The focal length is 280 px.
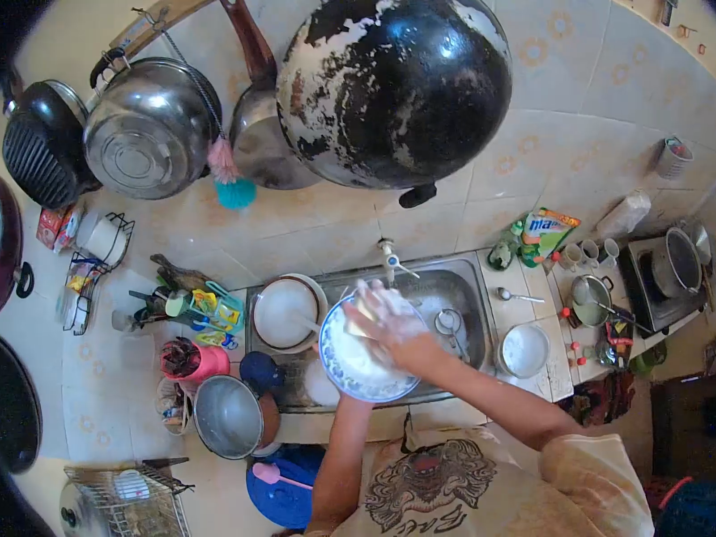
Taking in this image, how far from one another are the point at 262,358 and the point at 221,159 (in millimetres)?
496

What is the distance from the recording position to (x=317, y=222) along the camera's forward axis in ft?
1.977

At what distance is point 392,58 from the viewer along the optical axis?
18.0 centimetres

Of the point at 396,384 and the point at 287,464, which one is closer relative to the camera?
the point at 396,384

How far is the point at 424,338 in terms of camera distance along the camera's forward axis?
426 millimetres

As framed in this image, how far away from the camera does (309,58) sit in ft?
0.639

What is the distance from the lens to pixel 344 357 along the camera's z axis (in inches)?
18.69

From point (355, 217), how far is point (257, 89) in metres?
0.370

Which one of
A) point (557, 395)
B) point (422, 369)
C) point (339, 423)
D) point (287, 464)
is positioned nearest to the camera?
point (422, 369)

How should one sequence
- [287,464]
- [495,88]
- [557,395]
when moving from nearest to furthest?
[495,88], [557,395], [287,464]

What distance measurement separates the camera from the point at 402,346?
426mm

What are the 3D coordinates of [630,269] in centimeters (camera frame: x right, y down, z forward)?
(105.6, 0.1, 67.1)

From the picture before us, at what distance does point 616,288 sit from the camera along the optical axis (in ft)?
2.228

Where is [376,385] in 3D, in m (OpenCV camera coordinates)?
(0.030, 0.205, 0.452)

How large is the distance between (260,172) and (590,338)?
1.065 metres

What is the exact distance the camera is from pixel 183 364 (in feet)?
2.177

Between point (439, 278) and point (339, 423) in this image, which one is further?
point (439, 278)

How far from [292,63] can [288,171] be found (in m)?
0.156

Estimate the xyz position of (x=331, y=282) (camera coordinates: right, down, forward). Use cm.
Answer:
(-8.0, 4.1, 83.0)

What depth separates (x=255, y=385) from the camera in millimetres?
620

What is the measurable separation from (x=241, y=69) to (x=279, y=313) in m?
0.596

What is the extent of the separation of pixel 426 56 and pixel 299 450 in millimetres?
1254

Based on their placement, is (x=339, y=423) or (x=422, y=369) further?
(x=339, y=423)
